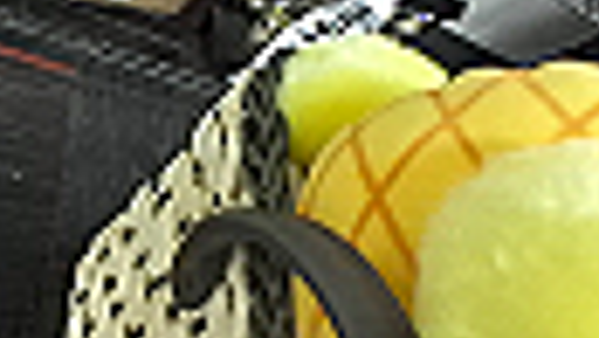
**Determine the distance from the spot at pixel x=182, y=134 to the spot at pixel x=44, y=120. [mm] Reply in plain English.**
Estimated: 219 millimeters.

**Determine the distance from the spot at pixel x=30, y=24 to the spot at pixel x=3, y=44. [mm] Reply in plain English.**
Estimated: 57 millimeters.

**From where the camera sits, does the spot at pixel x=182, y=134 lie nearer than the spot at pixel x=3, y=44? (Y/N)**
N

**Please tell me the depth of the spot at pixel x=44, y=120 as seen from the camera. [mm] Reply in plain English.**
About 858 millimeters from the camera.

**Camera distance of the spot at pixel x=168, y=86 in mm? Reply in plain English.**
Looks like 1013 millimeters.

